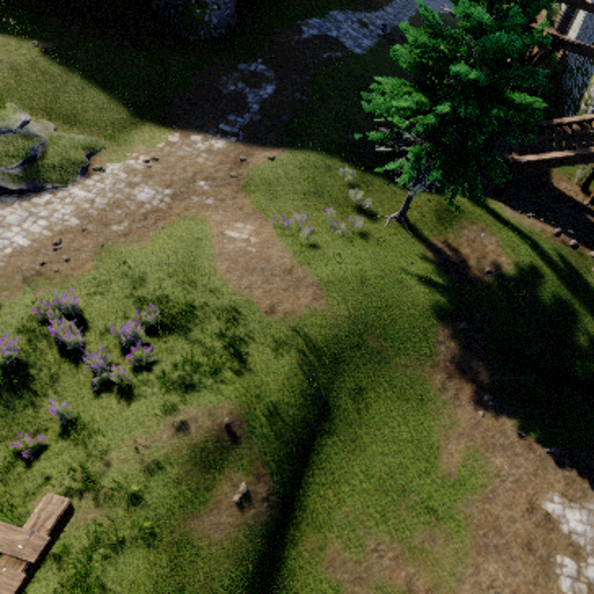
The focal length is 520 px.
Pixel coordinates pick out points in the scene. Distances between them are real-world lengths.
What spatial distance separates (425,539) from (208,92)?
62.7 feet

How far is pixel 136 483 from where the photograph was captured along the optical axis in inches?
452

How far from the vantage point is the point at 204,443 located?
1220 cm

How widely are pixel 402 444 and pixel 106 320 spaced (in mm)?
8740

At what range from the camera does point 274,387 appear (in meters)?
13.7

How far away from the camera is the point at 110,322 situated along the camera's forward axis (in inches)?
594

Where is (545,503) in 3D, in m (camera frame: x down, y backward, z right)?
(5.43, -13.15, 6.58)

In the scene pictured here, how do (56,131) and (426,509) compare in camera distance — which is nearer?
(426,509)

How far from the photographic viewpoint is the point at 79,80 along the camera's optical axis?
73.0 feet

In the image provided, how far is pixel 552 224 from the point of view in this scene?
65.6 feet

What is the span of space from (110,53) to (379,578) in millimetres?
22468

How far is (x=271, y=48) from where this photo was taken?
23971mm

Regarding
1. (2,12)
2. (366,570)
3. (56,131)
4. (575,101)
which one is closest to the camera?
(366,570)

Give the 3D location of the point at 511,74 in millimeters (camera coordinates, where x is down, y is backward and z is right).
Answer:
(-6094, -13384, 5881)

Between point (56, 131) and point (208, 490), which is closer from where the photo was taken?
point (208, 490)

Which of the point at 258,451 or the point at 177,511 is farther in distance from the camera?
the point at 258,451

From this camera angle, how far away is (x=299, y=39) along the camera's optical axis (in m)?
24.3

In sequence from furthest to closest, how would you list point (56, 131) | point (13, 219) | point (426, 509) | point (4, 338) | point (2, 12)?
point (2, 12) > point (56, 131) > point (13, 219) > point (4, 338) > point (426, 509)

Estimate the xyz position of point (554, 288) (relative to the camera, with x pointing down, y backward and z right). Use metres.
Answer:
(-0.32, -17.81, 9.34)

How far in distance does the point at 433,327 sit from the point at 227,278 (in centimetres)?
654

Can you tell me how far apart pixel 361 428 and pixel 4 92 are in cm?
1899

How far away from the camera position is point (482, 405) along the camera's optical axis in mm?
15063

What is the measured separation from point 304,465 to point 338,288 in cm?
557
